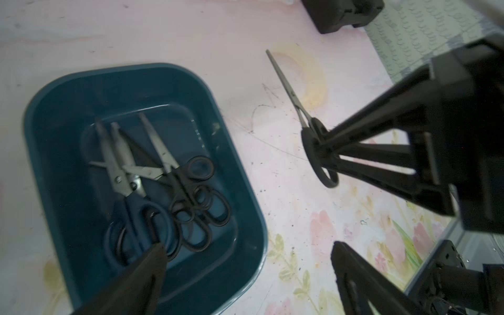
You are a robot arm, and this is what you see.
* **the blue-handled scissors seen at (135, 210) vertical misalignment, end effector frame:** down by 0.056 meters
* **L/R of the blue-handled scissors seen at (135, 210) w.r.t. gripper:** left
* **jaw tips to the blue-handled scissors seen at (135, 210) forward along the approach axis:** 0.089 meters
